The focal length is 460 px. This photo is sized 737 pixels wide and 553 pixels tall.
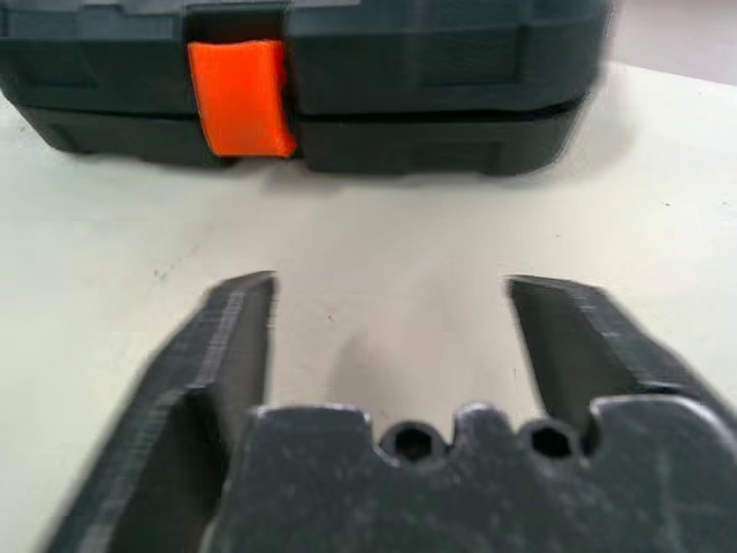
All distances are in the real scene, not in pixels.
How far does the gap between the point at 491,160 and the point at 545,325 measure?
0.090 metres

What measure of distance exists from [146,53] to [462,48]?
0.100 meters

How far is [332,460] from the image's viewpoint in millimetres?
53

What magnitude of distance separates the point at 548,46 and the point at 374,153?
0.063 m

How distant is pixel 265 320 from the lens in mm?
89

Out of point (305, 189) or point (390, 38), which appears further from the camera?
point (305, 189)

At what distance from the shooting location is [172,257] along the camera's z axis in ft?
0.507

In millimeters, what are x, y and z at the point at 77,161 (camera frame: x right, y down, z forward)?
(-124, -50, 193)

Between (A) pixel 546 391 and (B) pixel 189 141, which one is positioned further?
(B) pixel 189 141

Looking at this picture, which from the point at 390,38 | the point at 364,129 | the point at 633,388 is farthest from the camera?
the point at 364,129

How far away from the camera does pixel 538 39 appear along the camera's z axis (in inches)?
4.93

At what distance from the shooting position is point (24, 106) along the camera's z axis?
172mm

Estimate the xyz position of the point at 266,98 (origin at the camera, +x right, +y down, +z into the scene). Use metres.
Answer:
(-0.031, -0.057, 0.143)

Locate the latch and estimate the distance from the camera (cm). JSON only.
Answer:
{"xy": [237, 98], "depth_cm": 14.5}

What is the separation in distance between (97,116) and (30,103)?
0.090 feet

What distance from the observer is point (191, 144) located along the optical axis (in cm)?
16.6

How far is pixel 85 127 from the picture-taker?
17.5cm

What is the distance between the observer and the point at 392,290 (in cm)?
13.9
